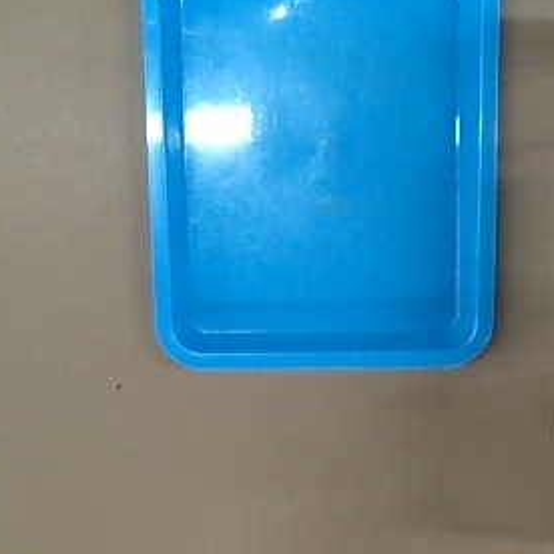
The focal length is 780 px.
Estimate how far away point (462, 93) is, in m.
0.60
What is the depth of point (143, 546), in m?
0.67
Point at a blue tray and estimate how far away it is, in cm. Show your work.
Location: (324, 53)
Opposite edges: (148, 145), (494, 141)
Apparent span = √((494 - 148)² + (145 - 141)²) = 346 px
Actual span ≈ 26.2 cm
Distance from the camera = focal length · actual span / apparent span = 780 · 26.2 / 346 = 59.1 cm
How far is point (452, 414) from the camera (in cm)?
64.5
